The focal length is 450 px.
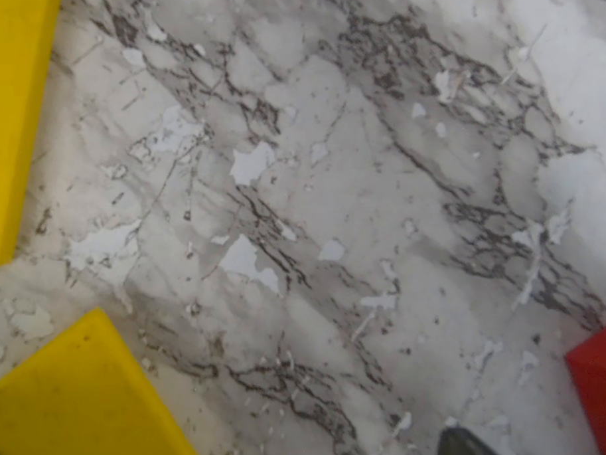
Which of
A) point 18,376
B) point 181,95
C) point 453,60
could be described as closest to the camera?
point 18,376

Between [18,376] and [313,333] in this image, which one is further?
[313,333]

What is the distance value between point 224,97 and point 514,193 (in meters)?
0.094

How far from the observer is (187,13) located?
4.34 inches

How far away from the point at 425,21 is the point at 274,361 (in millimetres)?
102

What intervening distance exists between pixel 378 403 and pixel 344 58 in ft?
0.292

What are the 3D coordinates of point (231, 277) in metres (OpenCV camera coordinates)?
(-0.019, 0.012, 0.114)

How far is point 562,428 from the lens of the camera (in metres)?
0.157

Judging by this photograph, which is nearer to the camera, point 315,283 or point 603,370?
point 315,283

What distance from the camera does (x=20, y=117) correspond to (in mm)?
81

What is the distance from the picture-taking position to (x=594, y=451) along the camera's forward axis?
6.36 inches

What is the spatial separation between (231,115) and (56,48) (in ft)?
0.150

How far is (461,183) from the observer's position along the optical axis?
0.145 metres

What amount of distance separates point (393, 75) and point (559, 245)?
73mm

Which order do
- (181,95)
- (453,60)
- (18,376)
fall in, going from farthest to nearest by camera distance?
(453,60), (181,95), (18,376)

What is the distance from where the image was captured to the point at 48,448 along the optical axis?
81mm

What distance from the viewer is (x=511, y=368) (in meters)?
0.150

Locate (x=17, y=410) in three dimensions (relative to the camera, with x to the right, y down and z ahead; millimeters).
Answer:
(-56, 34, 80)

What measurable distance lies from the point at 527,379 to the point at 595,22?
11.2 cm

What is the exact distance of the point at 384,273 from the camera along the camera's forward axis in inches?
5.23

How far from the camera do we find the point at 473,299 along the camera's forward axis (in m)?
0.145

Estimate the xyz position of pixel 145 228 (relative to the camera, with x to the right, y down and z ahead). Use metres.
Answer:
(-0.039, 0.000, 0.104)

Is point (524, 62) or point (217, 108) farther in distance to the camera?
point (524, 62)
